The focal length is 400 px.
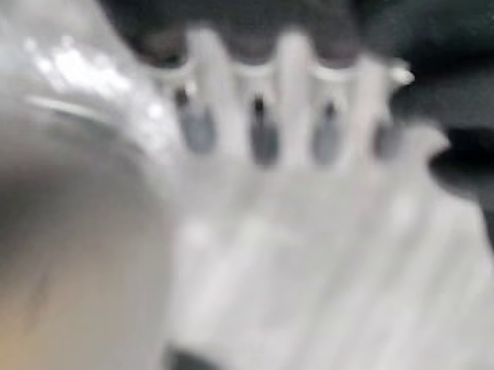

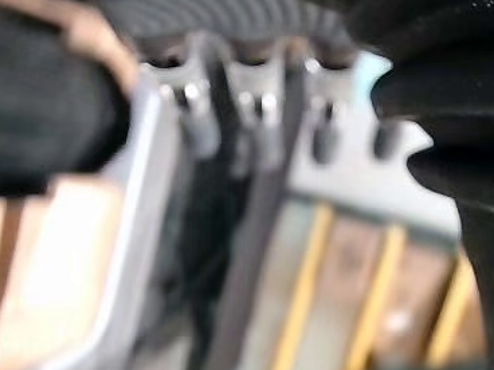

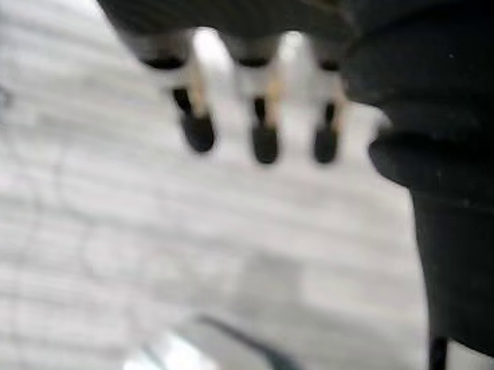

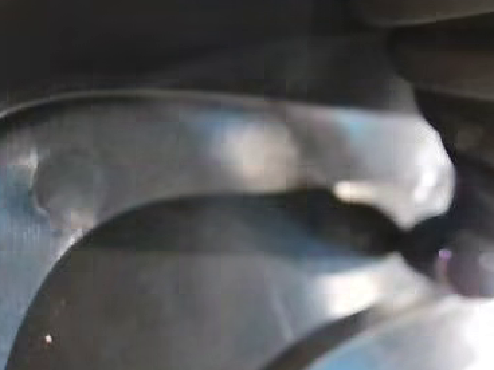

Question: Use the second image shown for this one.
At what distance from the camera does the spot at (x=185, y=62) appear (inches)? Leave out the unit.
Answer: 5.1

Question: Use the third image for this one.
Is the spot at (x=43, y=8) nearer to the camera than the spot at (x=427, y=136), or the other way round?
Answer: spot at (x=427, y=136)

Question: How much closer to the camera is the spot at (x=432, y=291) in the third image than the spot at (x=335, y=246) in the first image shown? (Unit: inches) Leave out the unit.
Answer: 19.8

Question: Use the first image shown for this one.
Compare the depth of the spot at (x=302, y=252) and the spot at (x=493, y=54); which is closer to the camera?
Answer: spot at (x=493, y=54)

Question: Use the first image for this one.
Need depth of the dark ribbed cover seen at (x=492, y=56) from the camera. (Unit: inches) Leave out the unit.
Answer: 2.2

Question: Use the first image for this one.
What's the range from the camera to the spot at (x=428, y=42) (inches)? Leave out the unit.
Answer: 2.5

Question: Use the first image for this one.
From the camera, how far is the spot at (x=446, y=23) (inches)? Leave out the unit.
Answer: 2.3

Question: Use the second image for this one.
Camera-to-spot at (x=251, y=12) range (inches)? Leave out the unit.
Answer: 4.0

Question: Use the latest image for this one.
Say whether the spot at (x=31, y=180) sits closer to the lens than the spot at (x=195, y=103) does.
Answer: yes

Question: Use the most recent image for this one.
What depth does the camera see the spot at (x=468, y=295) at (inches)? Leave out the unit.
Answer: 3.6

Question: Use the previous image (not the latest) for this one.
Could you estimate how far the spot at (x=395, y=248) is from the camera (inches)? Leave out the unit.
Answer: 24.2

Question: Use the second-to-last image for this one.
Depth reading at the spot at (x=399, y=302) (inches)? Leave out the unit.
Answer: 23.0

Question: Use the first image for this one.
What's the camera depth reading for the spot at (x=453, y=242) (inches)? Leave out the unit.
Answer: 24.1

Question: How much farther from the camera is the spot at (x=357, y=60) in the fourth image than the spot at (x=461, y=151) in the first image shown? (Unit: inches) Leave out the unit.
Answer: 1.3

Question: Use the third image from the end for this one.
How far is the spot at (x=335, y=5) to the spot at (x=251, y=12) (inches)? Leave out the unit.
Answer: 1.1

